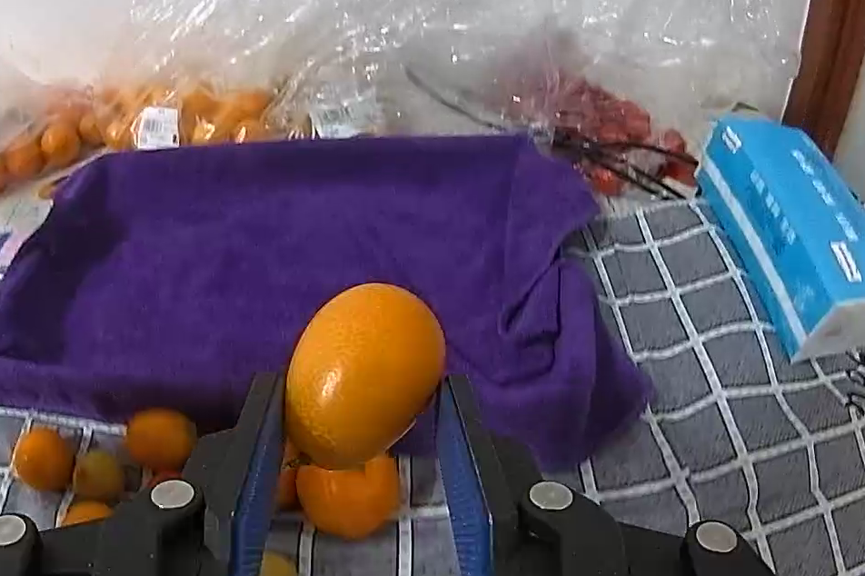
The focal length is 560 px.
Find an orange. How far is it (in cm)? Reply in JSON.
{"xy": [368, 361], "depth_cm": 10.6}
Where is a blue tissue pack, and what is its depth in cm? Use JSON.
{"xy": [832, 287], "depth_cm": 21.1}
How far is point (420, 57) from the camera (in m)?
0.358
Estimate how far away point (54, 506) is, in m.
0.234
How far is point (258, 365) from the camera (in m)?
0.291
